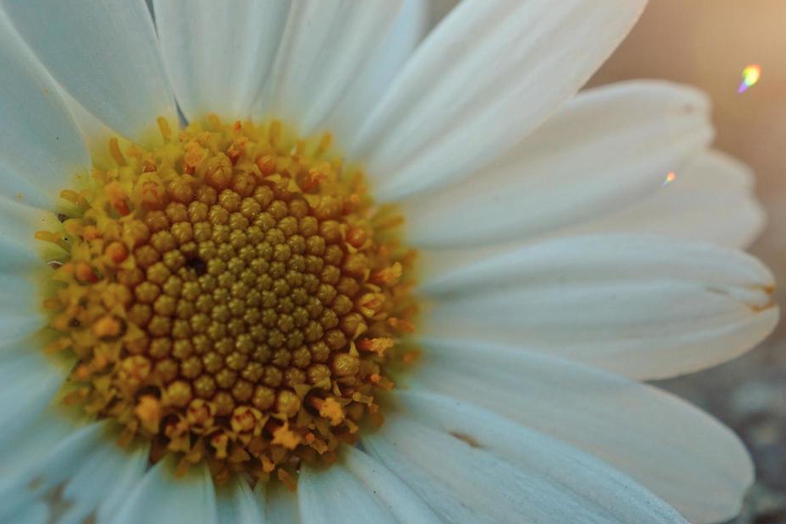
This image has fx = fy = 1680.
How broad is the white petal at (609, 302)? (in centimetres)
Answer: 0.6 cm
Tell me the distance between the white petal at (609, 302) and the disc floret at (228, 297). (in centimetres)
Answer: 1.7 cm
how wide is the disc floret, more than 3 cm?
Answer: no
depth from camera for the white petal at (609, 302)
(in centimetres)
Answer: 7.5 cm
